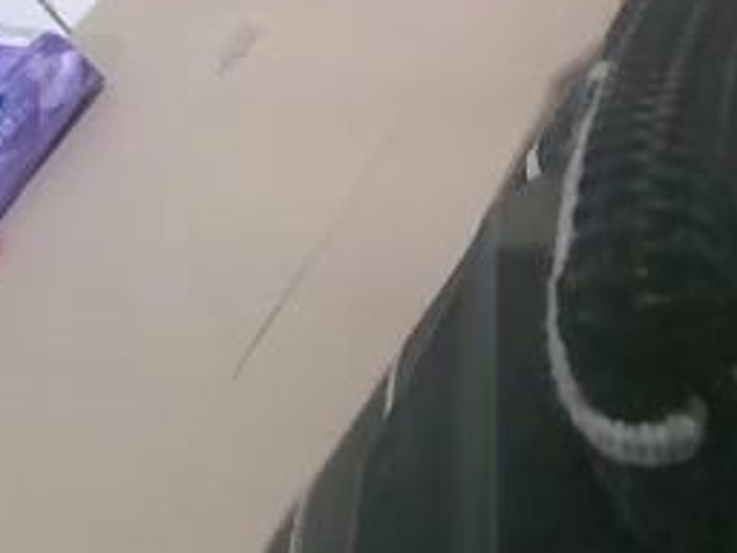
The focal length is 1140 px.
| the spot at (626, 257) distance from lens (inches) | 2.4 |
| viewer distance to the spot at (82, 64) (inches) | 21.4 |
| range to the spot at (99, 168) (inches) | 18.6 |
| closer: the spot at (346, 269) or the spot at (237, 84) | spot at (346, 269) |
| distance the spot at (99, 168) to the spot at (237, 84) (inches) | 2.9 |
| farther of the spot at (119, 387) and the spot at (30, 260) | spot at (30, 260) |
